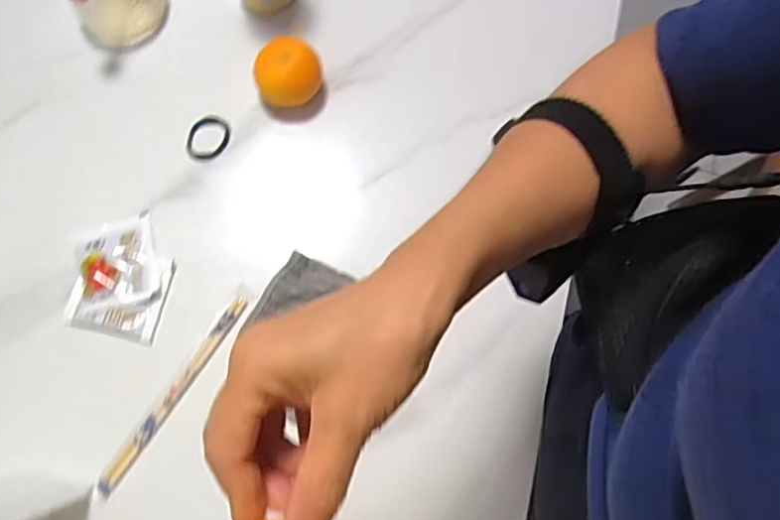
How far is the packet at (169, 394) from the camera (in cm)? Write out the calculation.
Edge pixels: (246, 296), (95, 500)
Real size: about 22.7 cm
Size in the image = sqrt((246 - 95)^2 + (500 - 296)^2) = 254 px
Focal length: about 590 px
Depth = focal length * real size / size in the image = 590 * 22.7 / 254 = 52.7 cm
